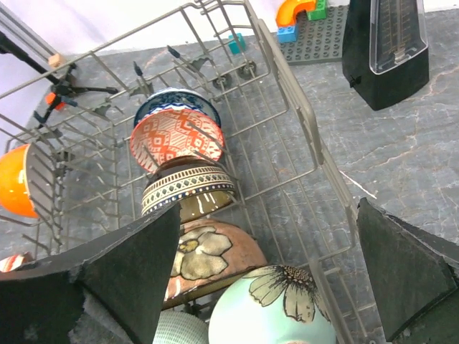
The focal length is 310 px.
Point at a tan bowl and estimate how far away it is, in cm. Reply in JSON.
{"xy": [219, 254], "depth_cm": 27.4}
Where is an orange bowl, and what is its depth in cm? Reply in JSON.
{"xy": [8, 186], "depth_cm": 42.2}
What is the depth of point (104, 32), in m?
0.712
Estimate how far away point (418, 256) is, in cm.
8.8
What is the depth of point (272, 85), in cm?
53.2
